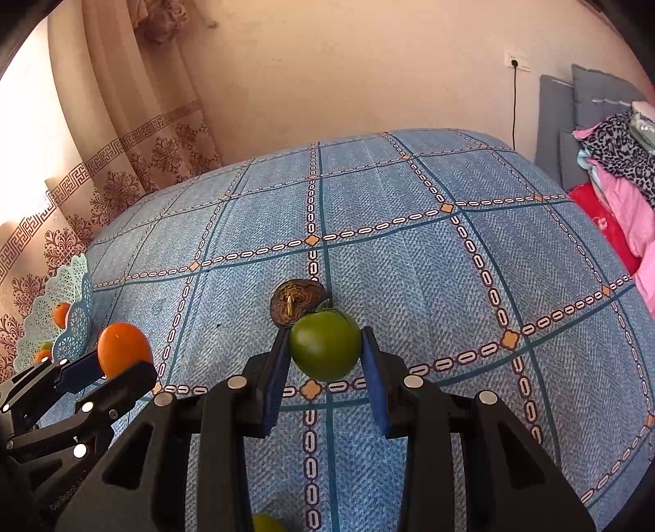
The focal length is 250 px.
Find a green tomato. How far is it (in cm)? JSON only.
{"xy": [326, 339], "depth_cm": 10.6}
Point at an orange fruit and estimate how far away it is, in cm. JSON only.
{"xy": [123, 344], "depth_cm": 10.2}
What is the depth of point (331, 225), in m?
0.234
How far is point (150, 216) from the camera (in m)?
0.354
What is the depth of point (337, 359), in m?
0.105
